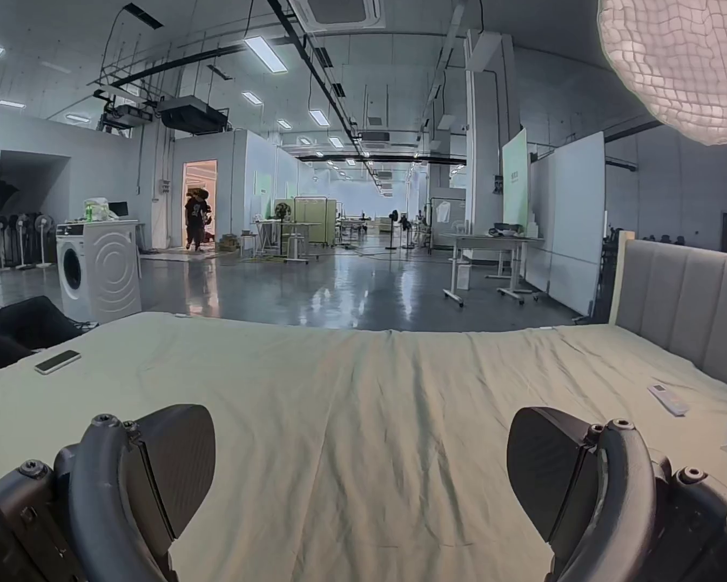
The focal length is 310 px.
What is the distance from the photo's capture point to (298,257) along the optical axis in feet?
18.320

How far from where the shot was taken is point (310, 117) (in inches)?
281.99

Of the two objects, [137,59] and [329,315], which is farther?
[137,59]

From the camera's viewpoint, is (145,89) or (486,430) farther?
(145,89)

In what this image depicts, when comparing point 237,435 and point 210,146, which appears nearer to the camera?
point 237,435

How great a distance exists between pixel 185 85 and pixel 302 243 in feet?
16.068

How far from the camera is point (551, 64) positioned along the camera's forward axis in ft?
15.992

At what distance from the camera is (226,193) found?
6.570 m

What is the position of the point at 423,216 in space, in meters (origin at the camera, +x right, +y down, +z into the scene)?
(1.409, -1.729, 7.004)

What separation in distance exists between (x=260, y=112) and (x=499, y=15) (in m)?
6.231

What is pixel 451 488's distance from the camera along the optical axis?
1.263ft

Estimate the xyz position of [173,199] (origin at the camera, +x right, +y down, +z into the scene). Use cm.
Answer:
(-479.0, -221.0, 656.2)

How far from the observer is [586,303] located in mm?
2439

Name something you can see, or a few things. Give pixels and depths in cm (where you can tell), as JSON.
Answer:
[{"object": "wrinkled olive-green sheet", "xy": [348, 409], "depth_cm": 59.0}, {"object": "phone", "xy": [58, 361]}, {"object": "white washing machine", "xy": [98, 272], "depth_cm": 182.2}]

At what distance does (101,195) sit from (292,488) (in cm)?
778.2

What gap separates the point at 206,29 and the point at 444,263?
641.9 centimetres

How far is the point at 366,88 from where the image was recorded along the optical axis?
672.3cm

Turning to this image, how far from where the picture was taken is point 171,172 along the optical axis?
6423 mm
